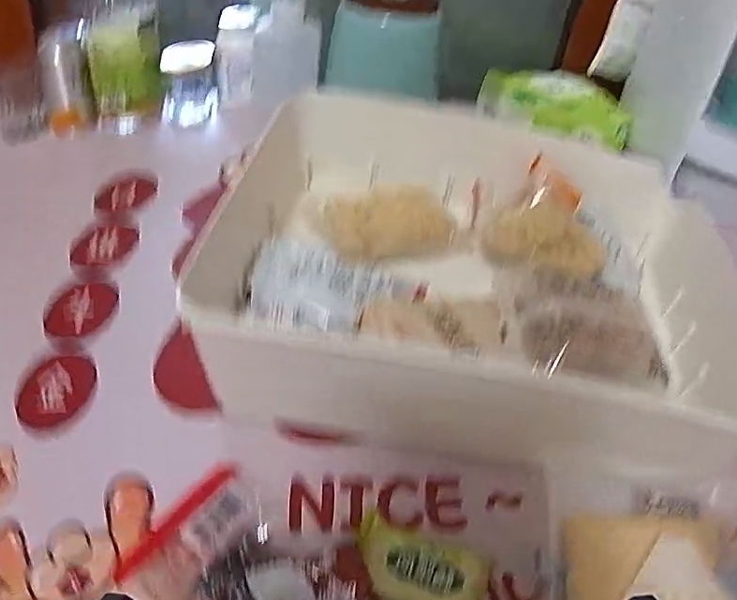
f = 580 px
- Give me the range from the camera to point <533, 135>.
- 41.0 cm
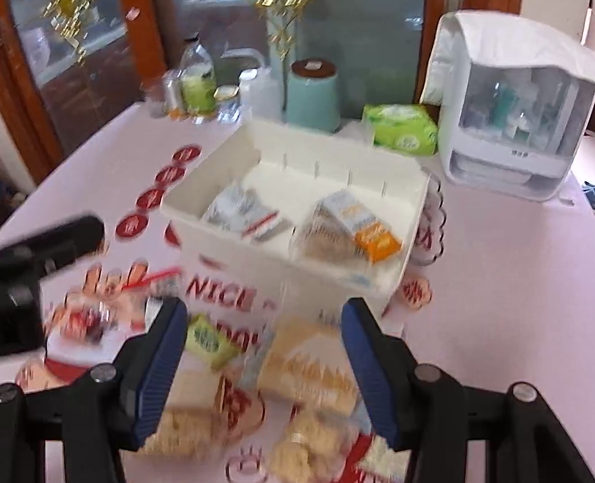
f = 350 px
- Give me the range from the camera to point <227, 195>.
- 49.6 cm
